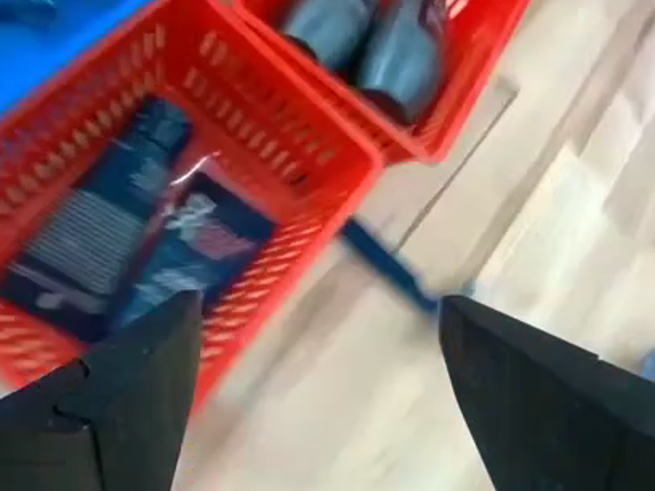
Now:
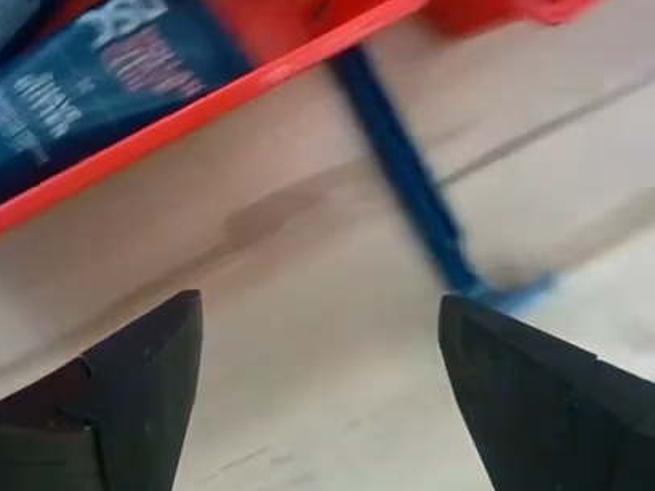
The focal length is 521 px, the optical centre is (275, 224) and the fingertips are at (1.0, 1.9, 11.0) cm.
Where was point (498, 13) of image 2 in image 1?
[401, 158]
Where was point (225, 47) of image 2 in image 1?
[255, 216]
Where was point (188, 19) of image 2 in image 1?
[228, 207]
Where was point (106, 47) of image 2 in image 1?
[189, 239]
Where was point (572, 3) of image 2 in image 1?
[441, 149]
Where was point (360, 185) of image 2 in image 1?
[353, 269]
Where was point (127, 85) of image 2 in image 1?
[213, 257]
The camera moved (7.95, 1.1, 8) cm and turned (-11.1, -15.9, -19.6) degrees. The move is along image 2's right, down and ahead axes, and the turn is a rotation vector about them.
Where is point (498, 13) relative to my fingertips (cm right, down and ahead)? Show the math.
Match in image 1: (401, 158)
Lens distortion: small
Corrected for the turn = (401, 158) rotated by (11.1, 15.9, 19.6) degrees = (613, 120)
Shift in x = 613 − 498 = 115 px
Pixels from centre = 613 − 275 = 338 px
Depth = (focal length × move right − pixels from centre × move ahead) ÷ shift = (521 × 7.95 − 338 × 8) ÷ 115 = (4141.95 − 2704) ÷ 115 = 1437.95 ÷ 115 = 12.5 cm
Right of the camera = (x − centre x) × depth ÷ focal length = (498 − 275) × 12.5 ÷ 521 = 5.4 cm
Down from the camera = (y − centre y) × depth ÷ focal length = (13 − 224) × 12.5 ÷ 521 = -5.1 cm
Offset = (right, down, depth) − fingertips = (5.4, -5.1, 12.5) − (1.0, 1.9, 11.0) = (4.4, -7.0, 1.5) cm
Between the fingers? no
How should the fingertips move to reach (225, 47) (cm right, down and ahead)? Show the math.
Match in image 1: (255, 216)
Lens distortion: small
Corrected for the turn = (255, 216) rotated by (11.1, 15.9, 19.6) degrees = (423, 132)
Shift in x = 423 − 225 = 198 px
Pixels from centre = 423 − 275 = 148 px
Depth = (focal length × move right − pixels from centre × move ahead) ÷ shift = (521 × 7.95 − 148 × 8) ÷ 198 = (4141.95 − 1184) ÷ 198 = 2957.95 ÷ 198 = 14.9 cm
Right of the camera = (x − centre x) × depth ÷ focal length = (225 − 275) × 14.9 ÷ 521 = -1.4 cm
Down from the camera = (y − centre y) × depth ÷ focal length = (47 − 224) × 14.9 ÷ 521 = -5.1 cm
Offset = (right, down, depth) − fingertips = (-1.4, -5.1, 14.9) − (1.0, 1.9, 11.0) = (-2.4, -7.0, 3.9) cm
Between the fingers? no
